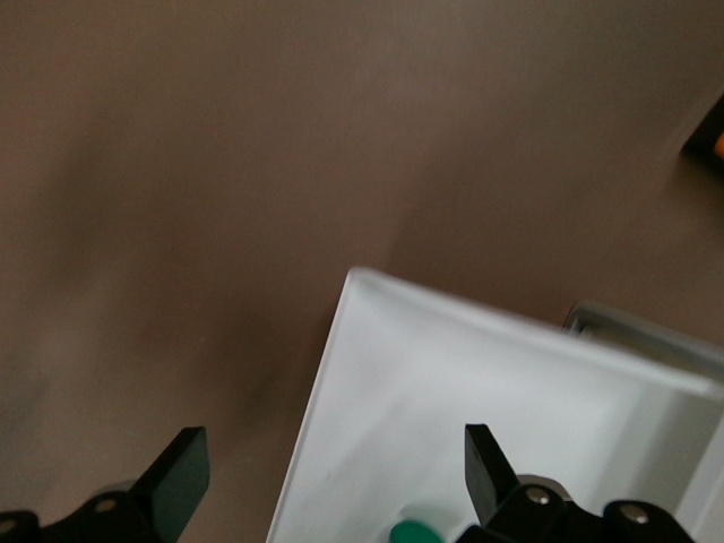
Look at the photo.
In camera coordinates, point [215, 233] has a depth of 332 mm.
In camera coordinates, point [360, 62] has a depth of 315 mm.
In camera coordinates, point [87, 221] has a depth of 328 mm.
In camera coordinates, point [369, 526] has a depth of 286 mm.
